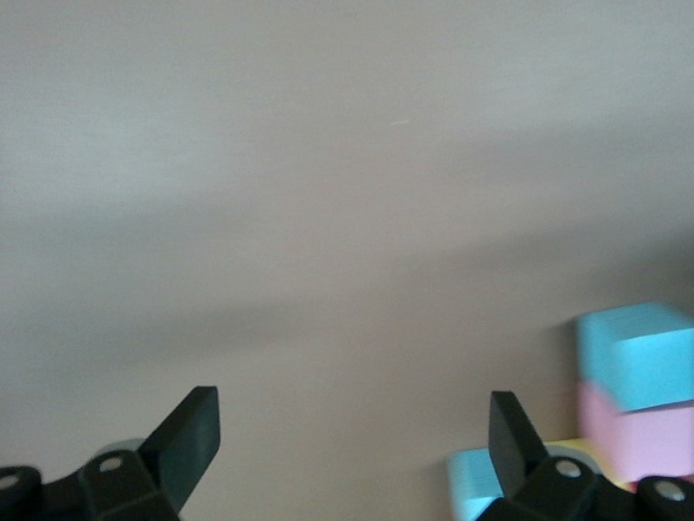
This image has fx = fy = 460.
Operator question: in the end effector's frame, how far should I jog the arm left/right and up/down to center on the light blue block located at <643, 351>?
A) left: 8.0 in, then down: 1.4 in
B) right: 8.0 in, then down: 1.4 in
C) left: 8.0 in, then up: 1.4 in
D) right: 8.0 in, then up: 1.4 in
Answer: B) right: 8.0 in, then down: 1.4 in
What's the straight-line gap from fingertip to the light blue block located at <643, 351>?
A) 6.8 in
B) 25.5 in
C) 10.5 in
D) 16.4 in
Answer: C) 10.5 in
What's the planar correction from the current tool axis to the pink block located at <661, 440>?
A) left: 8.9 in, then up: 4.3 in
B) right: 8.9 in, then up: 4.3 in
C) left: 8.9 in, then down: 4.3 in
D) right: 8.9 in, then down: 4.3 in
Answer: D) right: 8.9 in, then down: 4.3 in
